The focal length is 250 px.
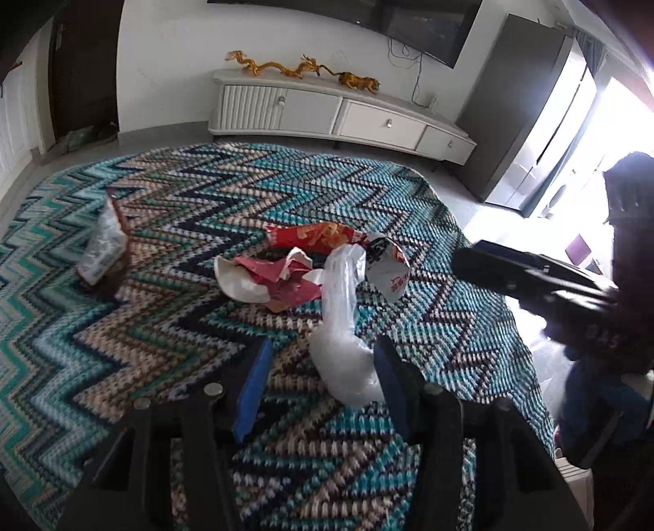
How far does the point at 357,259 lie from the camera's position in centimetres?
14.1

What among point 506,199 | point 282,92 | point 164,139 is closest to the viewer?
point 282,92

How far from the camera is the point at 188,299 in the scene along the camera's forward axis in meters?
0.142

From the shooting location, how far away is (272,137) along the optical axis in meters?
1.218

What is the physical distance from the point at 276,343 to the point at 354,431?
0.069 metres

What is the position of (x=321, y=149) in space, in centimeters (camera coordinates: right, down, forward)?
(-1.5, -71.5, 130.3)

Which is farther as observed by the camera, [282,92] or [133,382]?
[282,92]

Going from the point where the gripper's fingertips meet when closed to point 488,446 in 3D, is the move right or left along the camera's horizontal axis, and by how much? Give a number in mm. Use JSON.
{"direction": "right", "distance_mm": 52}

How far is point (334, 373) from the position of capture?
12.0cm

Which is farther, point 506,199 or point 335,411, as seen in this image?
point 506,199

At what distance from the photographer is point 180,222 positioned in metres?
0.174

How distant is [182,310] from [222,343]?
34 millimetres

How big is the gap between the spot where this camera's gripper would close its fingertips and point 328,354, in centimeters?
1.0

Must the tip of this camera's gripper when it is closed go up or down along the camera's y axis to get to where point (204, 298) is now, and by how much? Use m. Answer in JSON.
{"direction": "up", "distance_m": 0.020}

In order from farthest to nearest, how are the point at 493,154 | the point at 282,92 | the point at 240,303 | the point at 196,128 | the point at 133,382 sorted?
the point at 493,154, the point at 196,128, the point at 282,92, the point at 240,303, the point at 133,382

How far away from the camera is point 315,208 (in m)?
0.225

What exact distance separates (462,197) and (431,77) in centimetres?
92.5

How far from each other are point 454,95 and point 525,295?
2133 millimetres

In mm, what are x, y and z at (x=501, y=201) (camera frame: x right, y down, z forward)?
(1517, -624, 1684)

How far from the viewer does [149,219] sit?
16.7 cm

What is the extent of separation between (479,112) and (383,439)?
2.231 m

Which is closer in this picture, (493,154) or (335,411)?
(335,411)

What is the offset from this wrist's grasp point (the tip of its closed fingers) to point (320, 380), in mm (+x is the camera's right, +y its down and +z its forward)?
(-1, 25, 5)

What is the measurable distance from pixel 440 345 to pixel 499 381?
7.3 cm

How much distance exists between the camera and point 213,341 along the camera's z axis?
0.132 m

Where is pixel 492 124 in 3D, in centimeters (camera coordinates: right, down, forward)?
(128.2, -114.7, 132.9)

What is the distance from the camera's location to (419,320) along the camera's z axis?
180 mm
